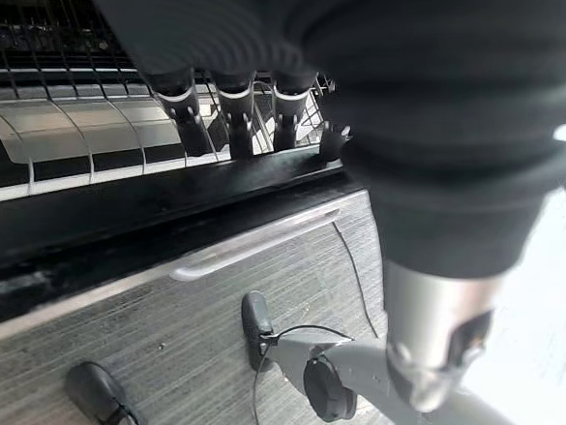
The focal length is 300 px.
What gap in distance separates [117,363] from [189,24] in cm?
69.3

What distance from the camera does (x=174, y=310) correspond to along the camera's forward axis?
2.168 feet

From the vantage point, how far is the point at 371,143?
65mm

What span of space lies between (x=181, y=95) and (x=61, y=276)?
7.7cm

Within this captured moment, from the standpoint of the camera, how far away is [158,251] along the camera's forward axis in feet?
0.298

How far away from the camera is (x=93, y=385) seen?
0.532 meters

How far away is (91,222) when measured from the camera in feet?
0.281

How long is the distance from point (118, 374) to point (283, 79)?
67.8cm

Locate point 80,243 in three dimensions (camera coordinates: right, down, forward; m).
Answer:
(-0.055, 0.008, 0.082)

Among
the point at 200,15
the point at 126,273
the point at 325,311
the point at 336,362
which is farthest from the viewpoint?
the point at 325,311

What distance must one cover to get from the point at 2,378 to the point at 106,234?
2.186ft

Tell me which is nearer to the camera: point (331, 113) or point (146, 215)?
point (331, 113)

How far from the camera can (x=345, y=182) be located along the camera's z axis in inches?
5.59

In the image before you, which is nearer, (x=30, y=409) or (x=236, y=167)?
(x=236, y=167)

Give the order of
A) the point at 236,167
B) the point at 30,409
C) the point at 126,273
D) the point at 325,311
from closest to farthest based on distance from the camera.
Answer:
1. the point at 126,273
2. the point at 236,167
3. the point at 30,409
4. the point at 325,311

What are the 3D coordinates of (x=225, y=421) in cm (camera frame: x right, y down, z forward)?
(-12.9, 47.3, 66.4)

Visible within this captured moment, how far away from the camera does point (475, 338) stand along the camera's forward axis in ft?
0.259

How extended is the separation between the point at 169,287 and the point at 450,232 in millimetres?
685

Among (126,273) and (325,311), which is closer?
(126,273)

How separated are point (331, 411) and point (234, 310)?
36.6cm

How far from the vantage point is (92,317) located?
0.585 m

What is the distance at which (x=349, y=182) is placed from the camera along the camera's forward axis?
0.142 metres

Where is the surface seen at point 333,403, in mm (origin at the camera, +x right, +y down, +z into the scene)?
(71, 268, 413)
